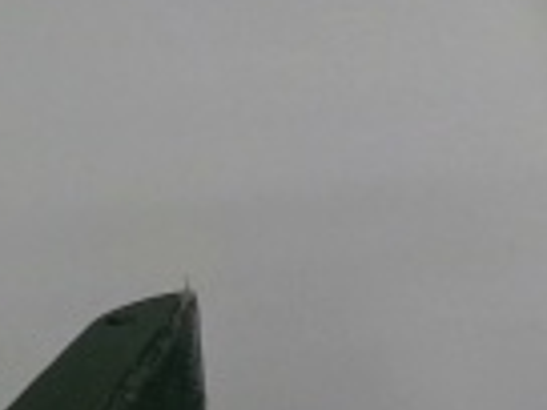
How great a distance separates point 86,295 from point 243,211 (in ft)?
0.118

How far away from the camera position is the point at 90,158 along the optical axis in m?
0.197

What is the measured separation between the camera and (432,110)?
20.6 centimetres

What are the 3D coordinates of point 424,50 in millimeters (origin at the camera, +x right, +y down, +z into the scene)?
(39, -39, 222)

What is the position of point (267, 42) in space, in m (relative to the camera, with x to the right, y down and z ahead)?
(0.000, -0.040, 0.223)

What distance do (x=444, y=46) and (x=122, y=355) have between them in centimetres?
15.8

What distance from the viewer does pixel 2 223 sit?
18.5 centimetres

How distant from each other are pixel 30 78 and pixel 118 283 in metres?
0.066

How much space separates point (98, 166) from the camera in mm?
196

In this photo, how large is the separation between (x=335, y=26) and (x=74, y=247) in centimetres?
9.1

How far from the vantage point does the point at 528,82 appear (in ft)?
0.698

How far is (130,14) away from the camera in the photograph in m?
0.232

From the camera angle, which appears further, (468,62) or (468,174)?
(468,62)

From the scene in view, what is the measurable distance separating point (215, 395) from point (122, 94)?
0.273 ft

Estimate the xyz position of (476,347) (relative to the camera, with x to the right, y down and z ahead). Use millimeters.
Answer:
(39, 27, 161)

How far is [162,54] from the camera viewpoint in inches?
8.68

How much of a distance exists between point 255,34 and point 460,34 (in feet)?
0.171

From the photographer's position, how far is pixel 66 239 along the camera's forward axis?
7.17 inches

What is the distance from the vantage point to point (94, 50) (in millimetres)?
222
